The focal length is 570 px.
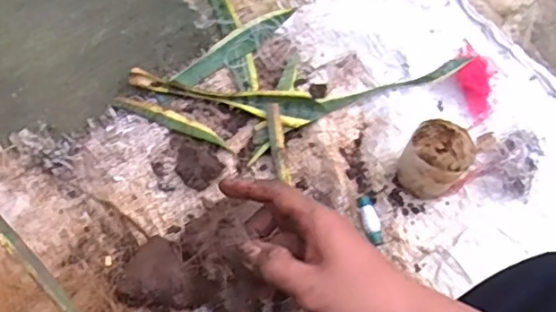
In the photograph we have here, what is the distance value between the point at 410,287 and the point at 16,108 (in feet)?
1.794

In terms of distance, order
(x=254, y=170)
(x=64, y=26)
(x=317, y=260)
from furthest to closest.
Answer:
(x=64, y=26) > (x=254, y=170) > (x=317, y=260)

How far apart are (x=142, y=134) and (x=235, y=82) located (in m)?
0.136

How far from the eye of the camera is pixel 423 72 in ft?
2.423

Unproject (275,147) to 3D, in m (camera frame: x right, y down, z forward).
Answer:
(-0.003, -0.010, 0.696)

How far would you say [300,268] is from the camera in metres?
0.363

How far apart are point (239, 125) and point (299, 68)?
11.7cm

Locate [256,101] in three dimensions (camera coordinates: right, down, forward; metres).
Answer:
(-0.026, -0.067, 0.709)

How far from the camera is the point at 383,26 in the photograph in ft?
2.518

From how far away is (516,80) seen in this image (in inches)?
29.63

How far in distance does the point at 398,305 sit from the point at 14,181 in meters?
0.494

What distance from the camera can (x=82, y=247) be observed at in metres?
0.642

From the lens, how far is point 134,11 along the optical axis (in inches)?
30.67

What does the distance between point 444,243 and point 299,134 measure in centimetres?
21.6

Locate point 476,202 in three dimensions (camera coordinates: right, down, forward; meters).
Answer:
(0.240, 0.056, 0.694)

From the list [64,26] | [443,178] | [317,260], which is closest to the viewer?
[317,260]

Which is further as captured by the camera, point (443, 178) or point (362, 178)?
point (362, 178)

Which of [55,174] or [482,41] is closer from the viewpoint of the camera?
[55,174]

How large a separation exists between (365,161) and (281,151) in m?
0.104

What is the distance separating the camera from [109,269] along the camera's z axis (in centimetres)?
63.0

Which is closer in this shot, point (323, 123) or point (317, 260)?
point (317, 260)

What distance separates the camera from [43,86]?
723mm

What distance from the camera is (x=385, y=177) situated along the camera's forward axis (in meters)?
0.693
